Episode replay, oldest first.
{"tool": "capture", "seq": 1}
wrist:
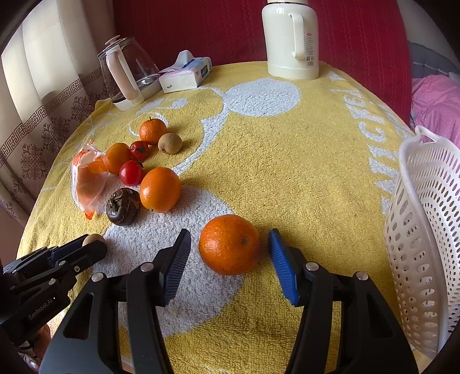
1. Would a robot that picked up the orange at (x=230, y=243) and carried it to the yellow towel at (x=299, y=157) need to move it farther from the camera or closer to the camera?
farther
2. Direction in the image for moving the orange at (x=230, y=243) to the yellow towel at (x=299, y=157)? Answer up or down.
up
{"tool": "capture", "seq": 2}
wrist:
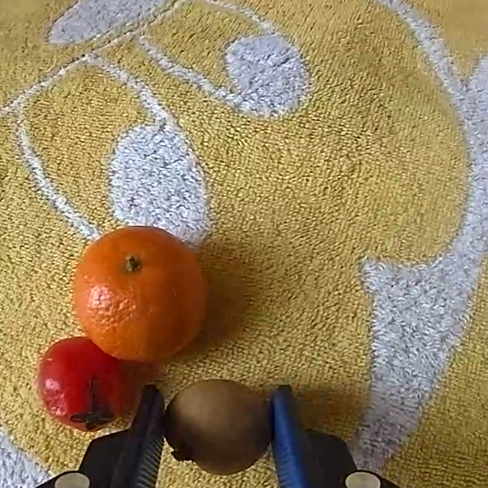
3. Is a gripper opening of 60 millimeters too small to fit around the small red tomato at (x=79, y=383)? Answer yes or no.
No
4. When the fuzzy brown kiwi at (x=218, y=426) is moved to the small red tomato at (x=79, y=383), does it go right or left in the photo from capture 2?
left
